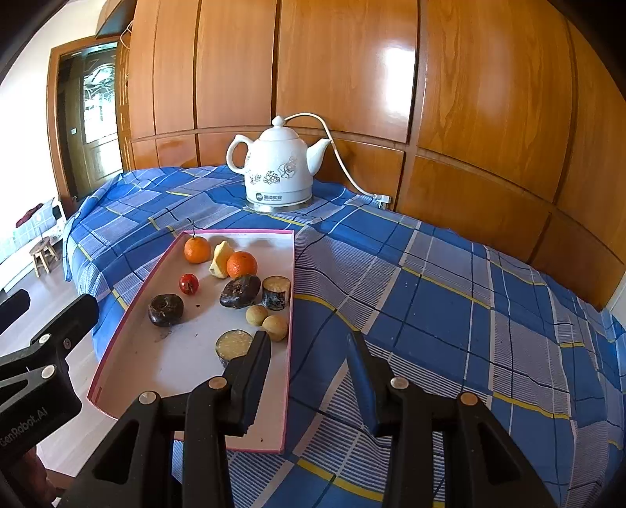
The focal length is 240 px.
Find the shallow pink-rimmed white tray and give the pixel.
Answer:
[291,273]

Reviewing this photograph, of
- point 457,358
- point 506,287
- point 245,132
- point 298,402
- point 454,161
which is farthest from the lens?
point 245,132

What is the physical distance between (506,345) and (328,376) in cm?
26.2

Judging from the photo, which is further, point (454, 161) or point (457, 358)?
point (454, 161)

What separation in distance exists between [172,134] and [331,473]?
1192 mm

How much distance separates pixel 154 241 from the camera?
0.362 meters

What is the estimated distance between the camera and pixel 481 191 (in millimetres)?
413

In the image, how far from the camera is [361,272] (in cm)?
34.5

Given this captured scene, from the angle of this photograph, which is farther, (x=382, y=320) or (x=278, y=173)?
(x=278, y=173)

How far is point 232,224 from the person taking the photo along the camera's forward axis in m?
0.437

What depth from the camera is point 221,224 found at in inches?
17.18

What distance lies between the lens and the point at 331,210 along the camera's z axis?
1.665ft

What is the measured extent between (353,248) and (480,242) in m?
0.354

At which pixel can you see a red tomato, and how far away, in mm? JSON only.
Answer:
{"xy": [189, 284], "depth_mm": 268}

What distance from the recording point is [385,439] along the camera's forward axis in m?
0.154

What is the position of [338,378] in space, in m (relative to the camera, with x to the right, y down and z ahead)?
(0.027, 0.091, 0.193)

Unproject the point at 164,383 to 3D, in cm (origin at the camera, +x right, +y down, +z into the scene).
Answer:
(-13.8, 10.7, 18.4)

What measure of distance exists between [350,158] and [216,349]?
1.741 ft

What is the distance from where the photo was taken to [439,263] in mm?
377

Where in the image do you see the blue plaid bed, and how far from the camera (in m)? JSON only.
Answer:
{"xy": [430, 296], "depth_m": 0.312}
